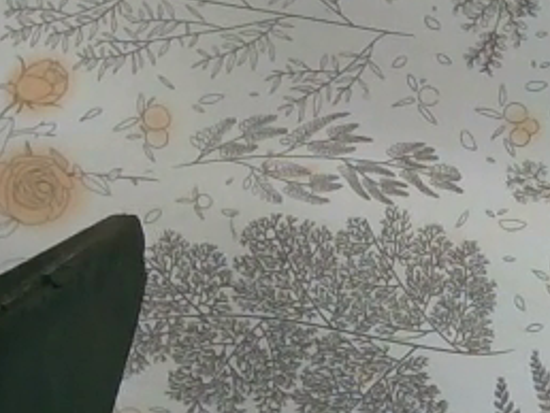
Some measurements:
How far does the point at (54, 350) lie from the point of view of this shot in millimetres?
115
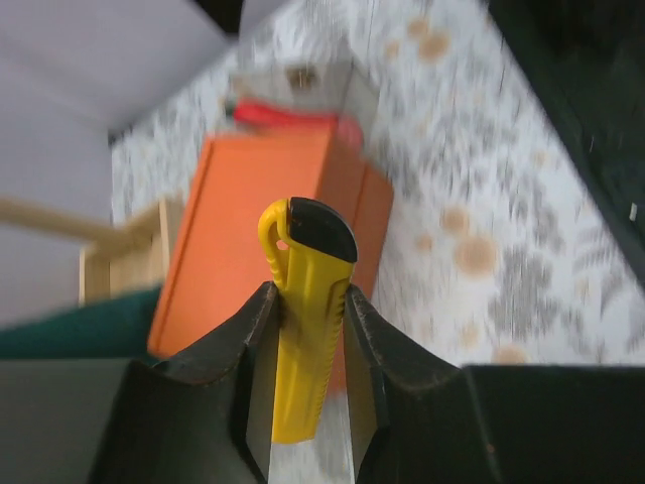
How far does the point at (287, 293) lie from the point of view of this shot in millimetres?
138
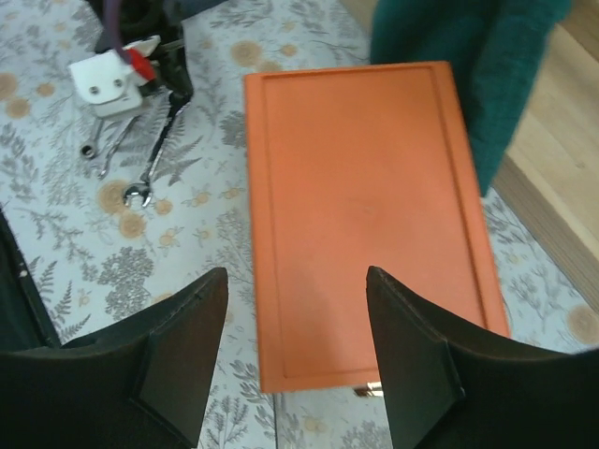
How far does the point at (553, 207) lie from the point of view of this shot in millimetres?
358
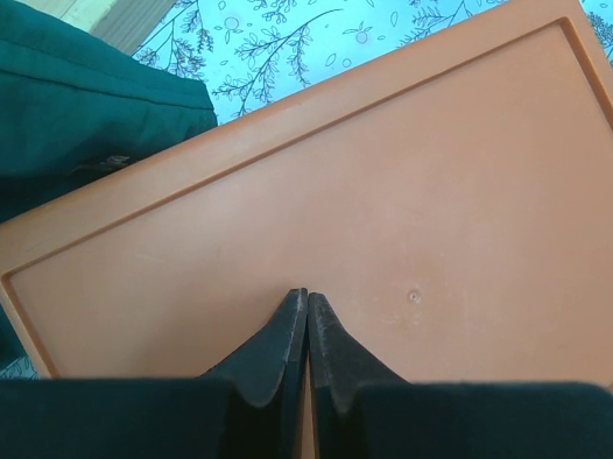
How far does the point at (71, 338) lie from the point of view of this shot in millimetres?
139
